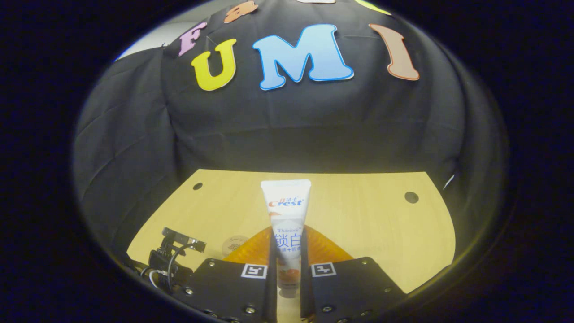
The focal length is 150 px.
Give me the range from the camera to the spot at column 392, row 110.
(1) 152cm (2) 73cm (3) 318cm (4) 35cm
4
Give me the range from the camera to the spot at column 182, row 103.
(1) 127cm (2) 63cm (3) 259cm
2
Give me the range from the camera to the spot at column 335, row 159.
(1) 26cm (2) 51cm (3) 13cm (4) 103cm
2
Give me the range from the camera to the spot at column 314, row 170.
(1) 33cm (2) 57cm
2
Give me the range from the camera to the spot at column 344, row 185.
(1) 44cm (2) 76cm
1
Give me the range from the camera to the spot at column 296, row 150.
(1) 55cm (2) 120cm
1
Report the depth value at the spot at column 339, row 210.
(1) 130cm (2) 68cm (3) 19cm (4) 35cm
4
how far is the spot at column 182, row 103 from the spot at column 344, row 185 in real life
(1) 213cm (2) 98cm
2
